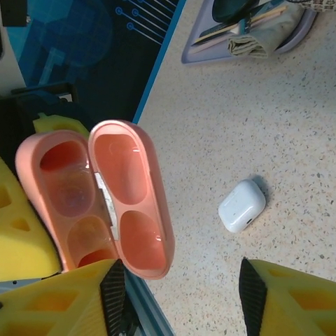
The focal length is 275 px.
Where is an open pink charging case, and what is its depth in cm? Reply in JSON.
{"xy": [127, 196], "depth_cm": 9.6}
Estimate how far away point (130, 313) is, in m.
0.449
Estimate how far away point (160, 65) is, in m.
0.724
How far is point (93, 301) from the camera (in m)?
0.063
